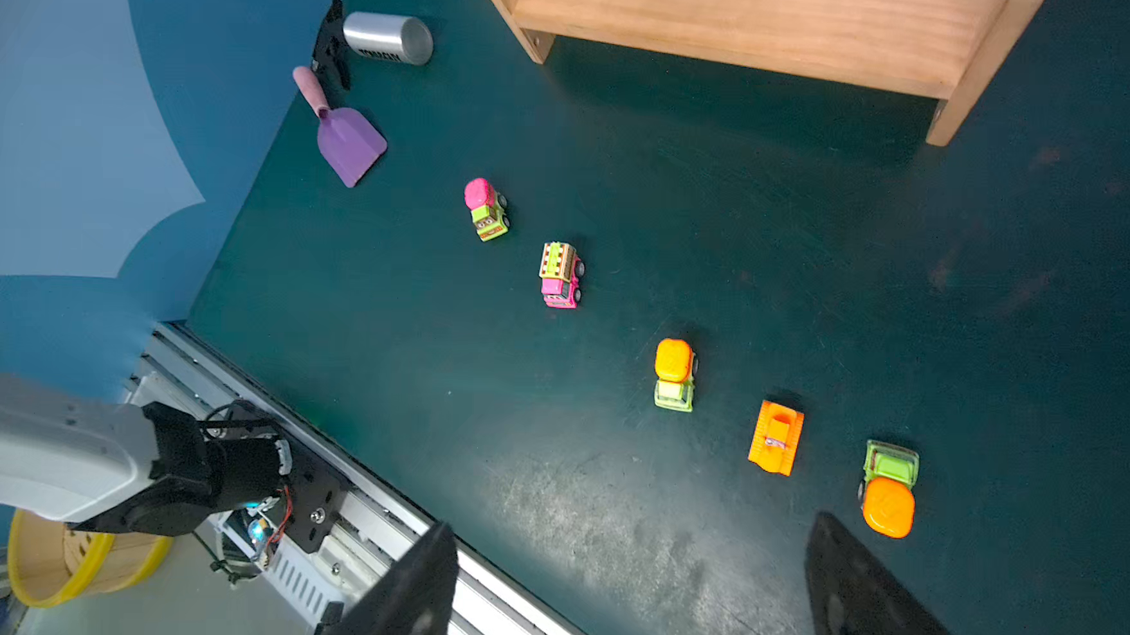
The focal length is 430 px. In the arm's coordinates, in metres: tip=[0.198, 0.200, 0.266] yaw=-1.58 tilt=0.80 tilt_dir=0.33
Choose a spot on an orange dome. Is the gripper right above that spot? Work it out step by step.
Orange dome: at (888, 488)
Where the gripper would land: (725, 459)
Error right in the image: about 0.099 m
Error up in the image: about -0.012 m
Image right, in the arm's axes = (cos(yaw), sin(yaw)) = (cos(-1.58), sin(-1.58)) = (-0.009, -1.000)
Image up, in the arm's axes = (-sin(yaw), cos(yaw)) = (1.000, -0.009)
Move = error right * image right + error up * image up = 0.099 * (-0.009, -1.000) + (-0.012) * (1.000, -0.009) = (-0.013, -0.099) m
Target = tip + move = (0.198, 0.200) + (-0.013, -0.099) = (0.185, 0.101) m
Length of the move = sqrt((-0.013)^2 + (-0.099)^2) = 0.100 m
Lined up (within 0.02 m)? 0.100 >= 0.02, so no
